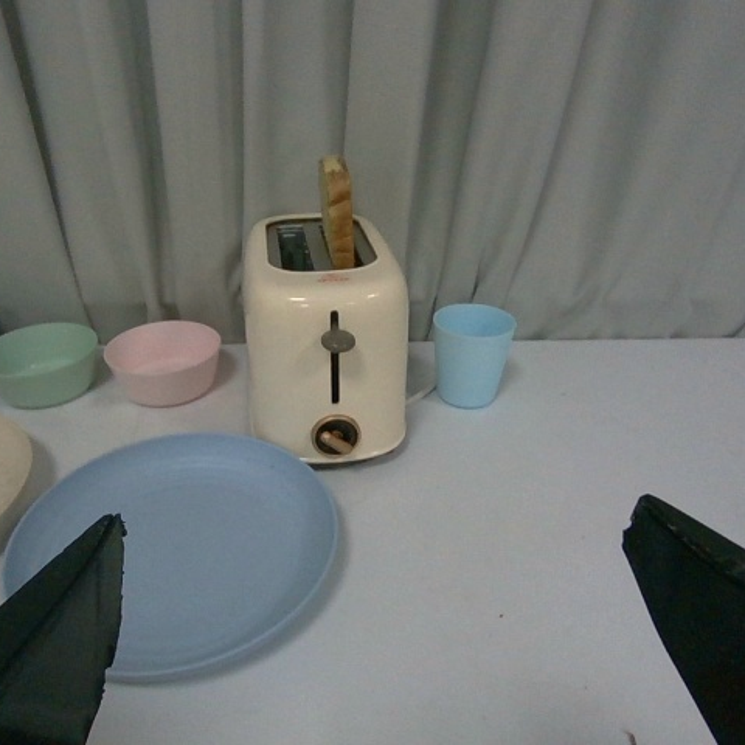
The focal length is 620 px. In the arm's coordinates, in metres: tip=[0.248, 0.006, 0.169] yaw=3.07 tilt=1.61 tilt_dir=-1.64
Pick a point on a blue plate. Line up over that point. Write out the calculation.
Blue plate: at (177, 544)
Going straight down, the gripper lands: below the picture
Gap right in the picture ≈ -0.105 m
Gap up in the picture ≈ 0.266 m
Picture right, in the arm's axes = (cos(yaw), sin(yaw)) = (cos(3.07), sin(3.07)) = (-0.997, 0.072)
Picture up, in the arm's axes = (-sin(yaw), cos(yaw)) = (-0.072, -0.997)
Move = gap right · picture right + gap up · picture up = -0.105 · (-0.997, 0.072) + 0.266 · (-0.072, -0.997) = (0.086, -0.273) m
New position = tip + move = (0.248, 0.006) + (0.086, -0.273) = (0.334, -0.267) m
Length of the move = √(0.086² + (-0.273)²) = 0.286 m
Lined up before moving (within 0.02 m)? 0.286 ≥ 0.02, so no
